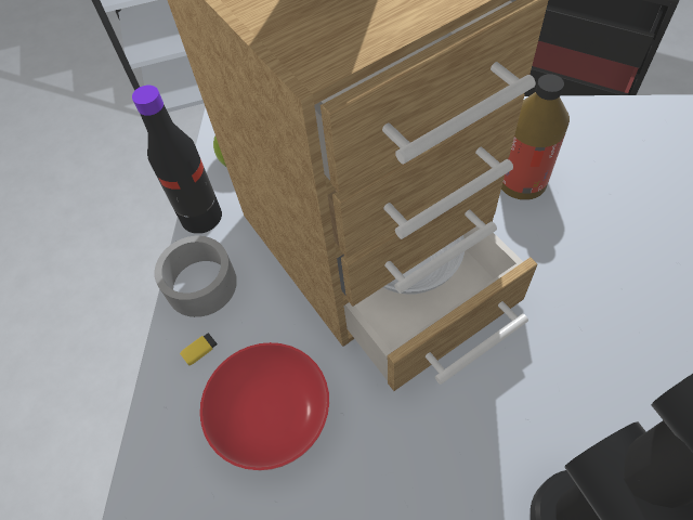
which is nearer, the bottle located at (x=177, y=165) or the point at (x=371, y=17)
point at (x=371, y=17)
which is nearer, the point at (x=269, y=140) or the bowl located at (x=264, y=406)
point at (x=269, y=140)
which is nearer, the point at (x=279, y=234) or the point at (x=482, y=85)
point at (x=482, y=85)
